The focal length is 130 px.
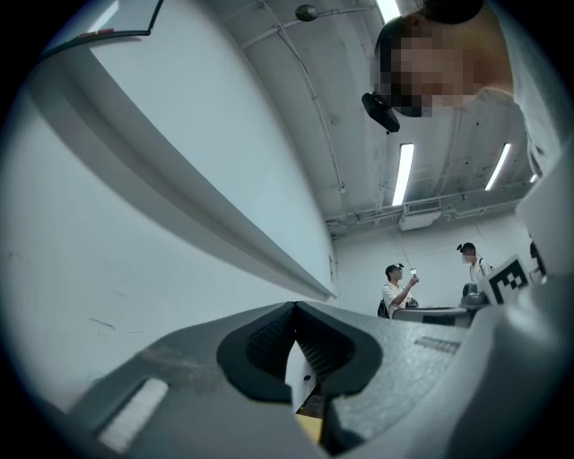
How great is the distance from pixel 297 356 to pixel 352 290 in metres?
2.25

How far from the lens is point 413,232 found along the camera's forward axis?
108.19 inches

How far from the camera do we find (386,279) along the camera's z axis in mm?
2578

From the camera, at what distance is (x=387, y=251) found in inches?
112.30

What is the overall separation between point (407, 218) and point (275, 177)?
10.160 ft

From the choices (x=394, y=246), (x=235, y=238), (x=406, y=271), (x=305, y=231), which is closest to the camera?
(x=235, y=238)

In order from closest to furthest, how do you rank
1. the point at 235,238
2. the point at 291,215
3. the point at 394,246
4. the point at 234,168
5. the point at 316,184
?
the point at 234,168 < the point at 235,238 < the point at 291,215 < the point at 316,184 < the point at 394,246

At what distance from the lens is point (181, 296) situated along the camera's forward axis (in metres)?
0.36

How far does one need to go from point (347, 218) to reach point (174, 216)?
3.01 metres

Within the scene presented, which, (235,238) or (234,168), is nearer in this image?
(234,168)

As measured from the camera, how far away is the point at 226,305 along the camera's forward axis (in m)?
0.52

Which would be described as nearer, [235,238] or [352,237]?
[235,238]

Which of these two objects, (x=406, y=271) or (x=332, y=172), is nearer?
(x=332, y=172)

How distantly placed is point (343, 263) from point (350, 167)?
219.3 cm

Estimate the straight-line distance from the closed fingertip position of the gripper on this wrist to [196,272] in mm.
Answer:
495

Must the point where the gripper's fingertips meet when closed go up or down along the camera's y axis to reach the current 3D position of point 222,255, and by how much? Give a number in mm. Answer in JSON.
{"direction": "down", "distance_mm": 54}

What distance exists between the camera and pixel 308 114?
1329 mm

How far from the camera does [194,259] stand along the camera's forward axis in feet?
1.44

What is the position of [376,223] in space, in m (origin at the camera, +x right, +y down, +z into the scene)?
(2.196, -0.206, 3.118)

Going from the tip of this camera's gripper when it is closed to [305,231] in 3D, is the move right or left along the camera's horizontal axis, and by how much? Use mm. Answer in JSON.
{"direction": "right", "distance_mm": 138}

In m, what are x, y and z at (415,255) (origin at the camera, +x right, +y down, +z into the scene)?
(2.970, 0.577, 2.499)

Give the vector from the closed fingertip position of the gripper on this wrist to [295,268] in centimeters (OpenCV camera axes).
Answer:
(3.4, 24.5, 95.6)

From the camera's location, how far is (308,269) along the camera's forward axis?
115.2 cm

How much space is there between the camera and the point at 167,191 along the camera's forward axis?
0.37 m

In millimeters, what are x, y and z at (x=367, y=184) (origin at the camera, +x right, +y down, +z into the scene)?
(1488, -921, 2334)

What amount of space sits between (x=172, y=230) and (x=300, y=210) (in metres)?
1.07

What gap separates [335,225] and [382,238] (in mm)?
1308
